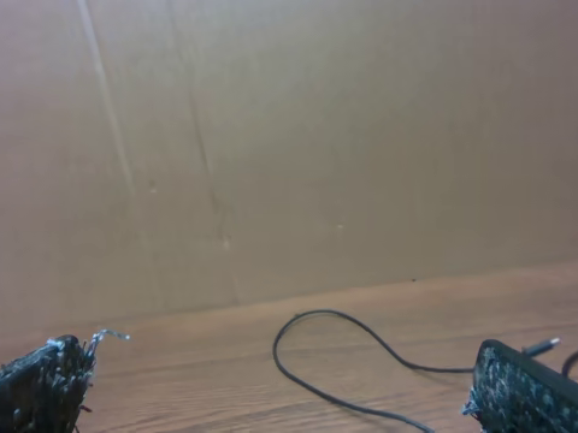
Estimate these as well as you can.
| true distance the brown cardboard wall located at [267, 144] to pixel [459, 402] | 16.7 in |
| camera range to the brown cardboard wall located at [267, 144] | 24.1 in |
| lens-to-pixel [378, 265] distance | 25.3 in |
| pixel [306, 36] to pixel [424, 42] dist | 6.6 in |
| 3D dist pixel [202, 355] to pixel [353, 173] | 13.7 in |
